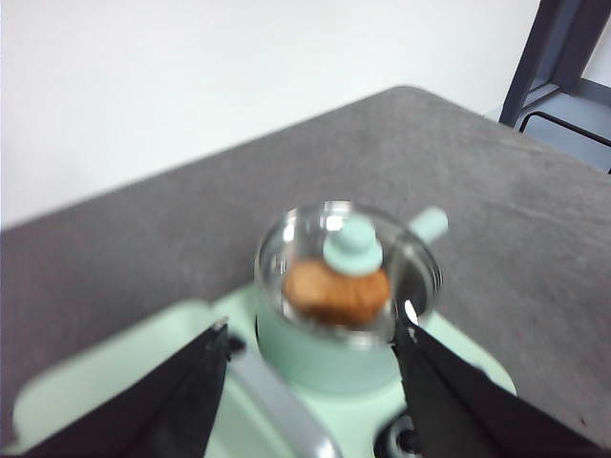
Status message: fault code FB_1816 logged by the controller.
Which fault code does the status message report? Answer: The status message reports fault code FB_1816.
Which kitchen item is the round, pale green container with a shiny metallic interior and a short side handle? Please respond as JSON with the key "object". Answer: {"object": "pot"}
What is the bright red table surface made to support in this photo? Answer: The surface is dark grey, not red.
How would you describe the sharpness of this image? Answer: Soft and somewhat blurry.
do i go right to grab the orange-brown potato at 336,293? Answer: Yes
